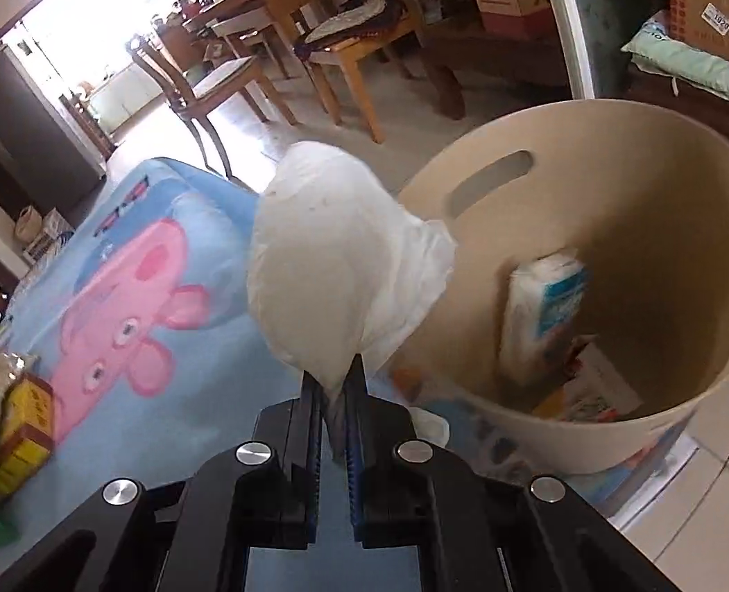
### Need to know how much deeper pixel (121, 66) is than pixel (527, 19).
About 3.212 meters.

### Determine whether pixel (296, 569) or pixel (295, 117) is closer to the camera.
Pixel (296, 569).

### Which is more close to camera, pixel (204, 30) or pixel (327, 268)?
Pixel (327, 268).

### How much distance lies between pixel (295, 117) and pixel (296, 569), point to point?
About 2.338 meters.

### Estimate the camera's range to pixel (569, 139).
About 0.244 meters.

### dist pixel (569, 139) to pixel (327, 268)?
About 0.212 meters.

